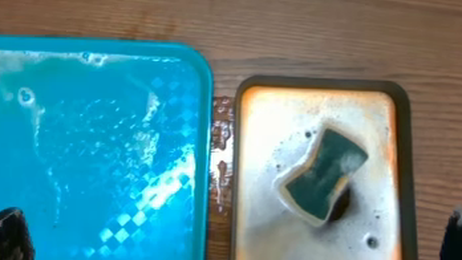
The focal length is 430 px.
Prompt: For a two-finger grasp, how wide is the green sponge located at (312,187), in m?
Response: About 0.049 meters across.

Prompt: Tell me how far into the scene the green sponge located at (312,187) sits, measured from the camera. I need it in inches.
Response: About 17.4 inches.

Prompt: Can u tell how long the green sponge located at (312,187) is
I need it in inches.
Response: Best guess, 3.6 inches.

